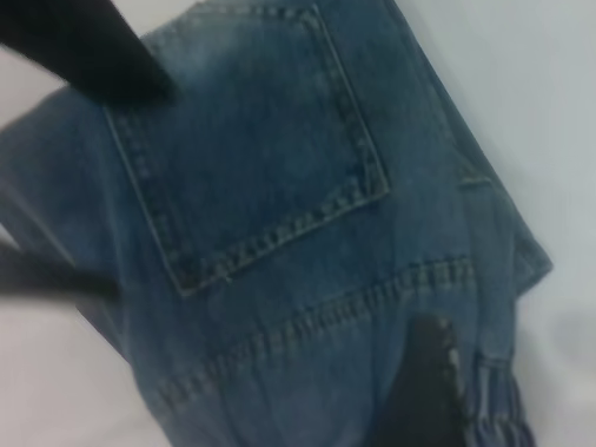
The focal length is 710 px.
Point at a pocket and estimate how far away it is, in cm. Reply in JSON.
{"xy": [263, 152], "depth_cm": 36.4}
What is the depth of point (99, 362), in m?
0.384
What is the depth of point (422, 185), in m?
0.341
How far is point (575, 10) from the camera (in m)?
0.399
